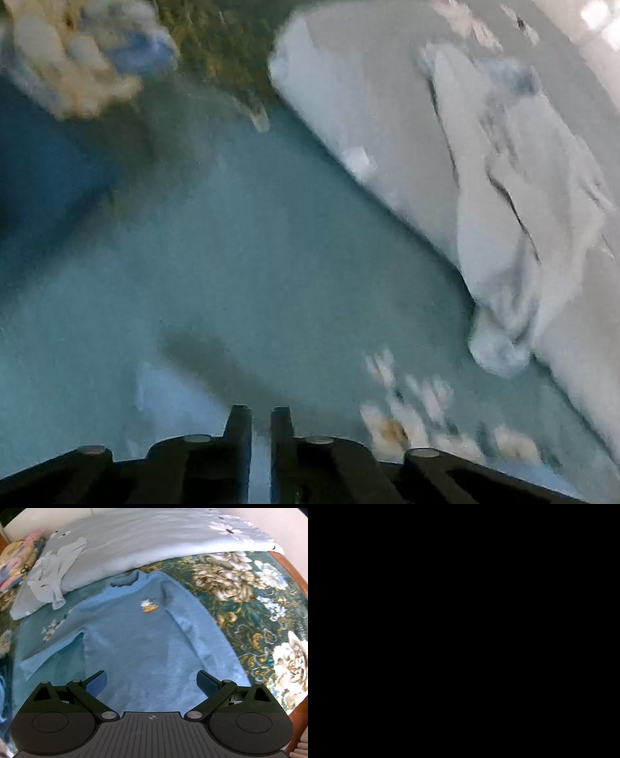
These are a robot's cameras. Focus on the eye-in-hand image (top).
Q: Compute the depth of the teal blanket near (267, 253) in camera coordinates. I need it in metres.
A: 0.338m
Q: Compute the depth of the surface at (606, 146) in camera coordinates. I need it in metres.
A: 0.811m
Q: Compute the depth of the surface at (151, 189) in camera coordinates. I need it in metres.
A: 0.313m
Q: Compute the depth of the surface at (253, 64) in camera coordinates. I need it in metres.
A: 0.431m
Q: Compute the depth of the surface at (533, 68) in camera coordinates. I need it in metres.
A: 0.786m
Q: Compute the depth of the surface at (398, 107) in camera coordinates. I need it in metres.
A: 0.401m
